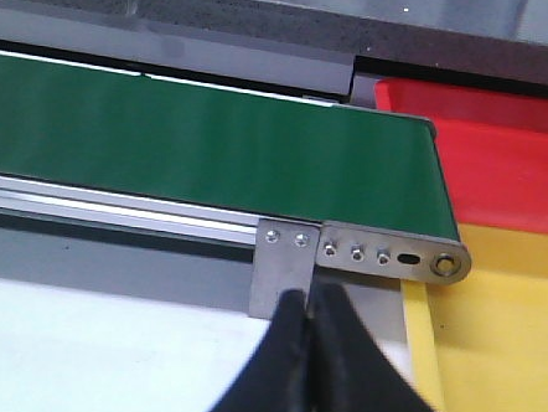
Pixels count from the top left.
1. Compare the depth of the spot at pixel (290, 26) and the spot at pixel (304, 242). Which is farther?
Probably the spot at pixel (290, 26).
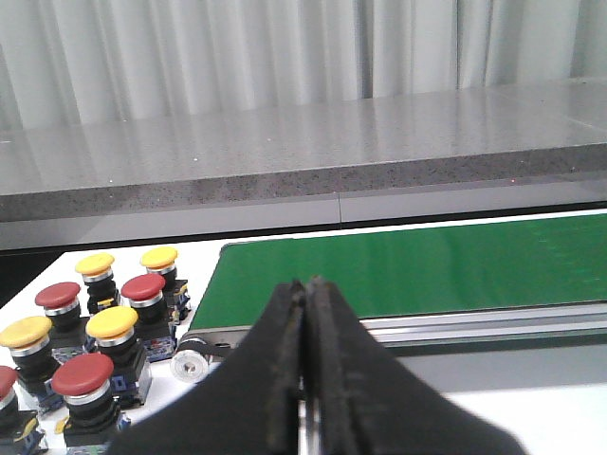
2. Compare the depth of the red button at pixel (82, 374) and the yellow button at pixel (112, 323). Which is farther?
Probably the yellow button.
